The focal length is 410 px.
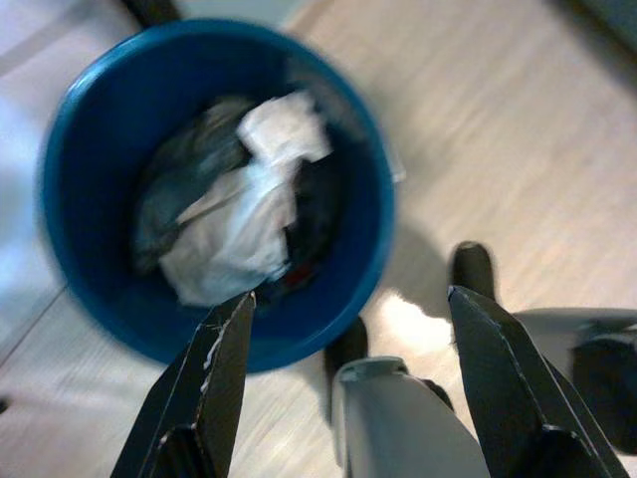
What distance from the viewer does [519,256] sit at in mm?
646

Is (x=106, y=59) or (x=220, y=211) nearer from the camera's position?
(x=106, y=59)

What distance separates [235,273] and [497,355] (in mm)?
397

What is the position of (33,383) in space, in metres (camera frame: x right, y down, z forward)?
(-0.444, 0.226, 0.617)

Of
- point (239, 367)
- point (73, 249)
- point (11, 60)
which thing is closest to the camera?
point (239, 367)

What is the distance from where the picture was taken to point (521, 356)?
7.9cm

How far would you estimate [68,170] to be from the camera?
0.337m

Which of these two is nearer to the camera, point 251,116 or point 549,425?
point 549,425

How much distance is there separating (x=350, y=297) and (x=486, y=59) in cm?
51.7

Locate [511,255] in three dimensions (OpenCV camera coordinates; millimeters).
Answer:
(306, 29, 646)

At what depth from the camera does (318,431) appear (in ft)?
2.065

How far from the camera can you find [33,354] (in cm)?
62.5

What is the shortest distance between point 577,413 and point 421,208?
0.601 meters

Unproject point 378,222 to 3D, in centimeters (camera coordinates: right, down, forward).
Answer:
(5.2, -1.4, 36.7)

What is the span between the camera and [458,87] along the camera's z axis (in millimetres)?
652

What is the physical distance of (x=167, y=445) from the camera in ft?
0.213

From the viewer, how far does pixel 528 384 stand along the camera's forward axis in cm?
7.3

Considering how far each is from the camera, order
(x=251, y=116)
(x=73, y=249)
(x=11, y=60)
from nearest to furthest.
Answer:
(x=73, y=249), (x=251, y=116), (x=11, y=60)

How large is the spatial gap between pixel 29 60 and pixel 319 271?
1.805 feet

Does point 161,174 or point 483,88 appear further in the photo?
point 483,88

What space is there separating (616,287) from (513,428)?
71.4 centimetres

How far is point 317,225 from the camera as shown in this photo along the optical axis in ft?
1.626

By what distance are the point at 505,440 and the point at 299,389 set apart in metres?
0.593
